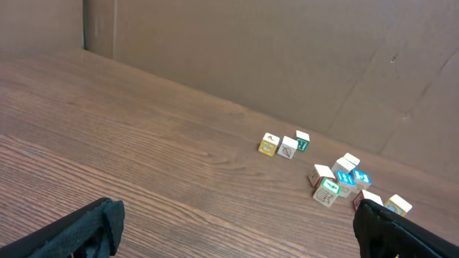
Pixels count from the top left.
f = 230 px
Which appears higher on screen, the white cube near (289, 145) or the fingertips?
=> the white cube near (289, 145)
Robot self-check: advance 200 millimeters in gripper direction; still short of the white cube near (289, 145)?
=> yes
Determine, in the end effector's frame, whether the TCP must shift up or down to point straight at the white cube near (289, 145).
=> down
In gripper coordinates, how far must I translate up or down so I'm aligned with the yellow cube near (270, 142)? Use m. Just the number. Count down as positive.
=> 0.148
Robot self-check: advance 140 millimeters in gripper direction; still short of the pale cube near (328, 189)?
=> yes
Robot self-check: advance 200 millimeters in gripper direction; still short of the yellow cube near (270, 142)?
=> yes
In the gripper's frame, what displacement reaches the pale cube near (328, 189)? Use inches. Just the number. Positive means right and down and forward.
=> [6.2, 6.9, 8.6]
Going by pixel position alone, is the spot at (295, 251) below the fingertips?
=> yes
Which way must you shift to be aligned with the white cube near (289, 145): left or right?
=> right
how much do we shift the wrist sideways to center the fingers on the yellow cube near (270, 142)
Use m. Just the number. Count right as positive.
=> 0.076
